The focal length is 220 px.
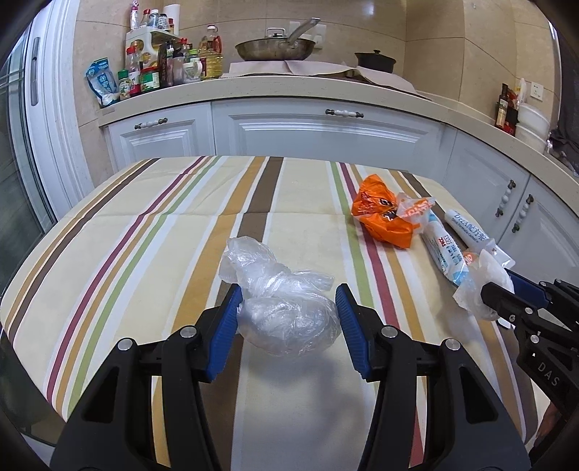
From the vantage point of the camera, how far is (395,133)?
0.637m

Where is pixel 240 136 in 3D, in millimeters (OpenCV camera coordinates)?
(-153, -293, 617)

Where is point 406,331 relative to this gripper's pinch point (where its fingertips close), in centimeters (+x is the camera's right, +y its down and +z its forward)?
(9.8, 4.8, 2.7)

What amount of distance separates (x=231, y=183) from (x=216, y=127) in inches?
14.09

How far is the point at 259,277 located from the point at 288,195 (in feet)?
0.732

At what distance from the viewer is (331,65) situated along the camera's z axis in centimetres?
56.0

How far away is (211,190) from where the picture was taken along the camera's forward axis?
331mm

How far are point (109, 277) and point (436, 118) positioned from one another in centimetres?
92.6

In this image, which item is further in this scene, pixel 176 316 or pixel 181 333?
pixel 176 316

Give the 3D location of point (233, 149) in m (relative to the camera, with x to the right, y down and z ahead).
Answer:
(-0.175, -0.260, 0.641)

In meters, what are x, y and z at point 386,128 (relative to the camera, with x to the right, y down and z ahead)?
(0.314, -0.345, 0.626)

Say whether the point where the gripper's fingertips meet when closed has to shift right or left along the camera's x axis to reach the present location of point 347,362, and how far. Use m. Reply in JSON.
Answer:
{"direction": "right", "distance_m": 0.042}

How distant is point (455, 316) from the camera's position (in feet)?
0.537

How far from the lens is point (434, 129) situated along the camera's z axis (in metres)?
0.618

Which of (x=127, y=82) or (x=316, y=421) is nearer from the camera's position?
(x=316, y=421)

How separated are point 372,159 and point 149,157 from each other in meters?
0.742

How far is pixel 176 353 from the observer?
6.2 centimetres

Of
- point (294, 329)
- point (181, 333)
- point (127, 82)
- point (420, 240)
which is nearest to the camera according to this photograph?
point (181, 333)

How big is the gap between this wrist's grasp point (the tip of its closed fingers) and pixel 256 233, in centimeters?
13.2

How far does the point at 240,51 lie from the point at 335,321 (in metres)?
0.933

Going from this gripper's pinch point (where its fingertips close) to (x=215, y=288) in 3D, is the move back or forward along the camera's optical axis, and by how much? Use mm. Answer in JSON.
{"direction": "forward", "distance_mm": 60}

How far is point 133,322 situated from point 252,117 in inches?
23.73

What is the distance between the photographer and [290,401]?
11.8 centimetres

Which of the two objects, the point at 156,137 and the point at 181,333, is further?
the point at 156,137

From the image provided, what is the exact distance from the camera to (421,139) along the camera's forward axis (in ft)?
2.126

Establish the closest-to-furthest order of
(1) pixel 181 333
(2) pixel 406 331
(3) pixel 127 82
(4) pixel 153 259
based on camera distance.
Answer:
1. (1) pixel 181 333
2. (2) pixel 406 331
3. (4) pixel 153 259
4. (3) pixel 127 82

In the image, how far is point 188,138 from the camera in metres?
0.583
